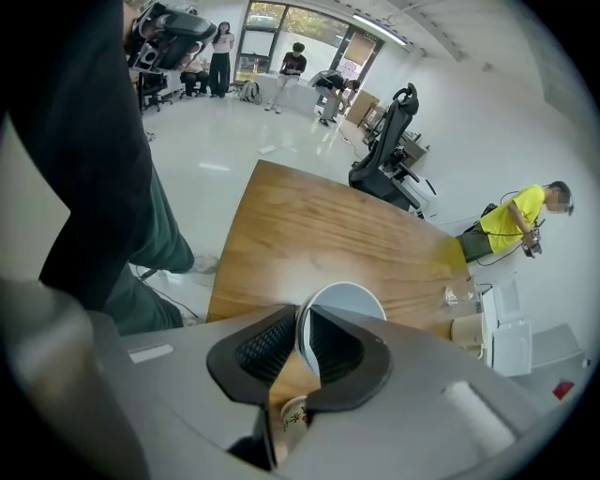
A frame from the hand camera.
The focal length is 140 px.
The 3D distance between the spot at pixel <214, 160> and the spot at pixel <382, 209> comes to 1522 millimeters.
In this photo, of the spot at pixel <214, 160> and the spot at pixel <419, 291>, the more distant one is the spot at pixel <214, 160>.
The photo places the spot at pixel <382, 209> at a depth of 343 millimeters.
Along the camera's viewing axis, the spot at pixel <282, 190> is 260 millimeters out.
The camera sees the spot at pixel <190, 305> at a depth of 652 millimeters.
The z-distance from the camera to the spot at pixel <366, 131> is 3296 millimeters.
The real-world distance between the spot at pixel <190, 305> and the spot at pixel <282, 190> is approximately 881 millimeters.
